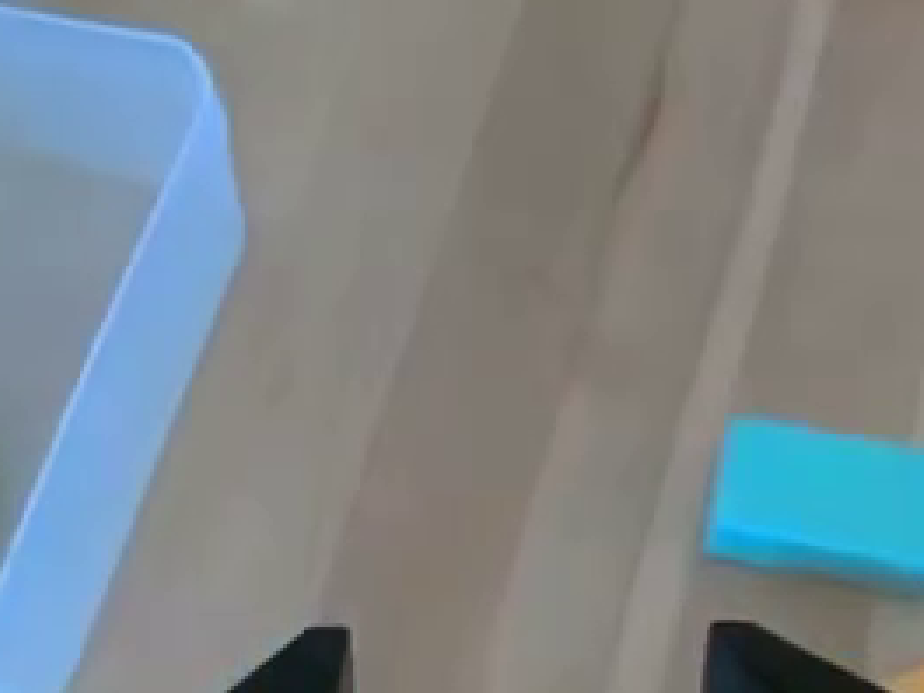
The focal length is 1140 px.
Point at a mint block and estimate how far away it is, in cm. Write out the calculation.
Position in the image: (848, 505)
Opposite edges: (837, 571), (858, 436)
Span in pixels = √((858 - 837)² + (571 - 436)²) = 137 px
Real span ≈ 3.4 cm
Depth = focal length × real span / span in pixels = 1140 × 3.4 / 137 = 28.3 cm
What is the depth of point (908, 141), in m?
0.339
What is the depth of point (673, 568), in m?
0.308
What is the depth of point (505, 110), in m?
0.359
